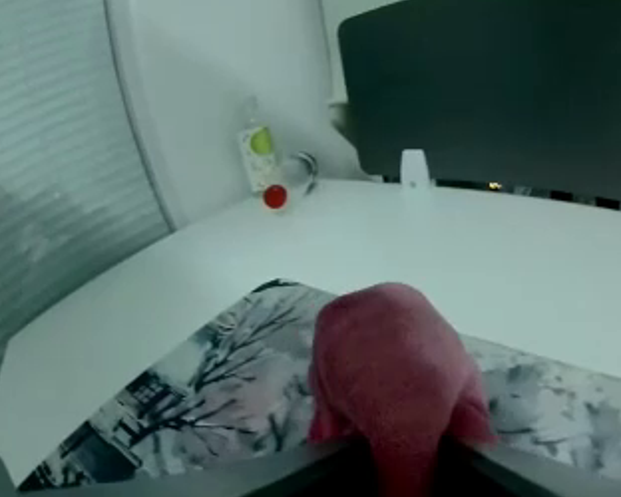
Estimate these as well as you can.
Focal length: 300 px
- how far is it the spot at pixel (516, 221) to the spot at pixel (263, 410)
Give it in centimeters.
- 28.6 centimeters
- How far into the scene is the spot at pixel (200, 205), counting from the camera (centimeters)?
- 60.2 centimeters
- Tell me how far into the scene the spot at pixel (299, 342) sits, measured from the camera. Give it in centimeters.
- 19.6 centimeters
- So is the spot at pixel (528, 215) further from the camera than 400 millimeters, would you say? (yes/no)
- No
